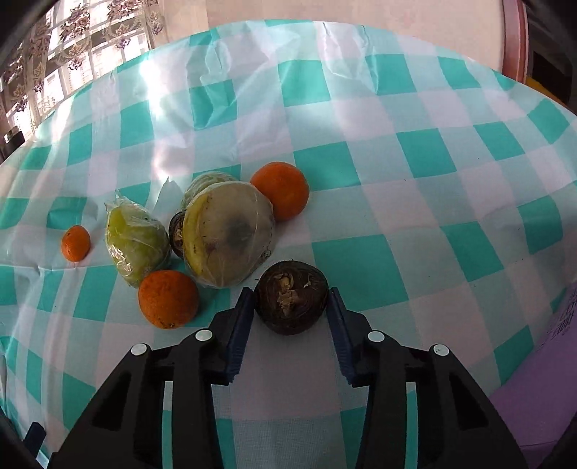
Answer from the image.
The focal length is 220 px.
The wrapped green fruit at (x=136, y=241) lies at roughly 11.1 centimetres from the camera.
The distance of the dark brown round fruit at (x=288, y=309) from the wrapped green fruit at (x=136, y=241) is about 9.8 centimetres.
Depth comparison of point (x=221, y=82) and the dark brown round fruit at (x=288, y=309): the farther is point (x=221, y=82).
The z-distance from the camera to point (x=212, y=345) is 7.3 centimetres.
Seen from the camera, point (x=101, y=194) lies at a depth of 21.1 centimetres.
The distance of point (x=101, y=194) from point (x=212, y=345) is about 27.8 centimetres.
